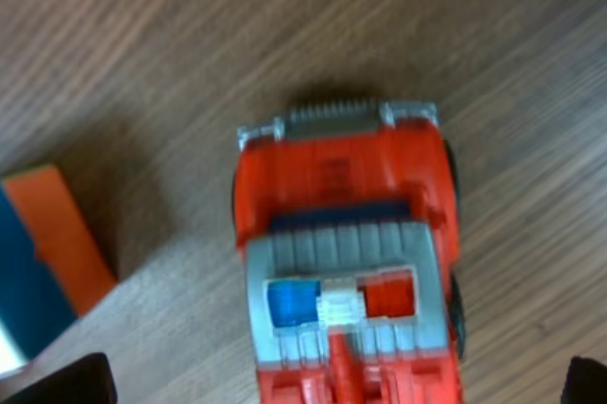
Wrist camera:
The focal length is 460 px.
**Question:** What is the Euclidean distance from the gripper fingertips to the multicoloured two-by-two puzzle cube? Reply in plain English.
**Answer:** Roughly 9.8 cm.

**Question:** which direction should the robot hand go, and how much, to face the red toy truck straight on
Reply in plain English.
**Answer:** It needs 0.0 cm to the right and 3.1 cm up.

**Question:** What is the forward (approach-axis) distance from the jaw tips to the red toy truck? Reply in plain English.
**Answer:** I'd say 2.3 cm.

